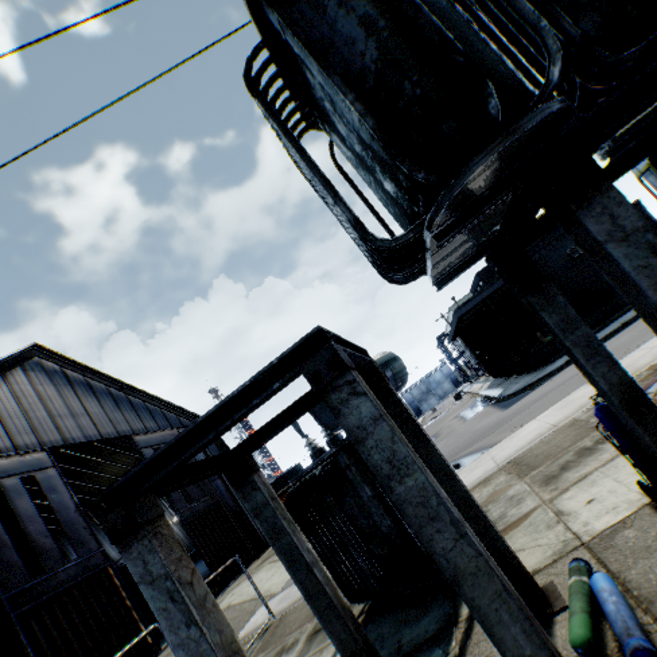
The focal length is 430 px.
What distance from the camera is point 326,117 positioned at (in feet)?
16.9

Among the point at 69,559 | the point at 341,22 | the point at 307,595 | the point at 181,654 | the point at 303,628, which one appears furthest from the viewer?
the point at 69,559

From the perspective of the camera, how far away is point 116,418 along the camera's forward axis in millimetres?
26155

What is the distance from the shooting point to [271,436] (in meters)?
5.58

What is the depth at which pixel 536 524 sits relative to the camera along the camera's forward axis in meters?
6.62

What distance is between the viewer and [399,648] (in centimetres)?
585

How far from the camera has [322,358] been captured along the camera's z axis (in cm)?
328

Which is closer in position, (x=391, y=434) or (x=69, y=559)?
(x=391, y=434)

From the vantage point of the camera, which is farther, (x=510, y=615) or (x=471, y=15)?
(x=471, y=15)

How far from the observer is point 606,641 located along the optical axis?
11.6ft

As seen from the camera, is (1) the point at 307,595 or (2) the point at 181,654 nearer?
(2) the point at 181,654

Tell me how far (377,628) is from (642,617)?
4.73 metres

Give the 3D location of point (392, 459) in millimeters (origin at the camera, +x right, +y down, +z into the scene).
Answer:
(475, 972, 3054)

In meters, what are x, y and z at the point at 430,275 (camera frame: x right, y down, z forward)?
(1.18, -0.58, 4.94)

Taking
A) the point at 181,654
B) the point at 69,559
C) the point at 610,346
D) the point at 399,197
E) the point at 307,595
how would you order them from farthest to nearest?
the point at 69,559 → the point at 610,346 → the point at 307,595 → the point at 399,197 → the point at 181,654

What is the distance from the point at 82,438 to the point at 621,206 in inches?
1015

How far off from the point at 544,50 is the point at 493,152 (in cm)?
79

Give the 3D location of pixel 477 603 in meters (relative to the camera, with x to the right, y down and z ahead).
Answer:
(1.04, 1.91, 2.77)

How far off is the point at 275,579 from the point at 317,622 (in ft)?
33.7

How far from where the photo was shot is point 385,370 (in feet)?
23.7

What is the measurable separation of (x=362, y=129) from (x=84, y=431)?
24614 mm

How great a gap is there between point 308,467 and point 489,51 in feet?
22.3

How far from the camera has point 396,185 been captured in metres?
4.17
